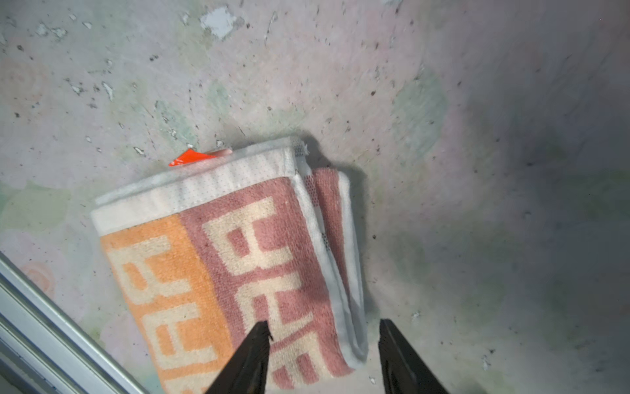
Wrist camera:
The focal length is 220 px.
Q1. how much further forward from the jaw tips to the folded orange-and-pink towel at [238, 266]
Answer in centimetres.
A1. 3.7

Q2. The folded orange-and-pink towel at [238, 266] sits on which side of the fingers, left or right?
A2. left

